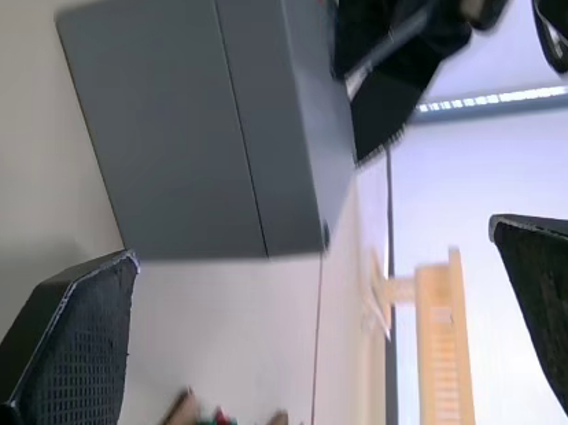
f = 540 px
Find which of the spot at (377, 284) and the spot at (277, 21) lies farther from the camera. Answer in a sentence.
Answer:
Of the spot at (377, 284) and the spot at (277, 21), the more distant from the viewpoint is the spot at (377, 284).
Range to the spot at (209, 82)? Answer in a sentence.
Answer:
The spot at (209, 82) lies at roughly 117 millimetres from the camera.
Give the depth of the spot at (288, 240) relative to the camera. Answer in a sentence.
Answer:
The scene depth at the spot at (288, 240) is 123 millimetres.
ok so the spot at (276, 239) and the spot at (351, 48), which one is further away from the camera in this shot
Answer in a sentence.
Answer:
Of the spot at (276, 239) and the spot at (351, 48), the camera is farther from the spot at (351, 48).
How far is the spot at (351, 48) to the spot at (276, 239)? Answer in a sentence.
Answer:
The spot at (276, 239) lies at a distance from the spot at (351, 48) of about 58 millimetres.
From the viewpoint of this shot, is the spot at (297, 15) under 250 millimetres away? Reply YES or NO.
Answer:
YES
